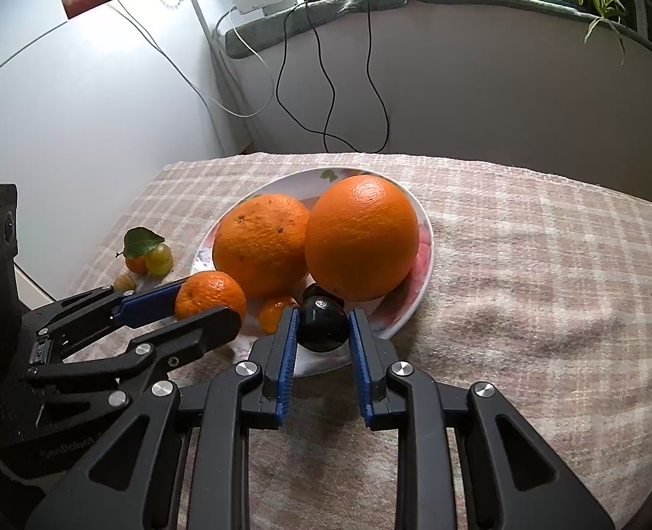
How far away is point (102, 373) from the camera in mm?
71

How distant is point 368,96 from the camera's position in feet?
1.553

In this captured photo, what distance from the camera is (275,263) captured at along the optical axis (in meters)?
0.158

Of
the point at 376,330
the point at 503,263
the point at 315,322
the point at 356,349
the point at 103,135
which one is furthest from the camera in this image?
the point at 103,135

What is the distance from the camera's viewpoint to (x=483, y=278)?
0.170m

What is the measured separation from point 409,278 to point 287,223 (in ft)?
0.258

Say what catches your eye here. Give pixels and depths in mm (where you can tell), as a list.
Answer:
- small orange fruit [275,310]
- dark round fruit [322,328]: 115 mm
- smooth orange [362,236]: 128 mm

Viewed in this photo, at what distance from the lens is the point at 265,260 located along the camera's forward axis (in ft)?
0.514

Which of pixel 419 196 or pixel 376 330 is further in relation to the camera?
pixel 419 196

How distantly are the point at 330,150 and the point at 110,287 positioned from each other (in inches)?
22.26

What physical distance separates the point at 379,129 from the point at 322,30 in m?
0.246

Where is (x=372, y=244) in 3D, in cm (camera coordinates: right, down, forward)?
(2.2, -1.0, 12.7)

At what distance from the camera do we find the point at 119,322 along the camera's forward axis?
12.0 centimetres

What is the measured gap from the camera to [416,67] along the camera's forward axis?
0.390m

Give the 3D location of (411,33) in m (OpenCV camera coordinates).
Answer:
(0.154, -0.398, 0.336)

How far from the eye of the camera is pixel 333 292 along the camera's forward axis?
14.5 cm

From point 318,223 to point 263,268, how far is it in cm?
4.3
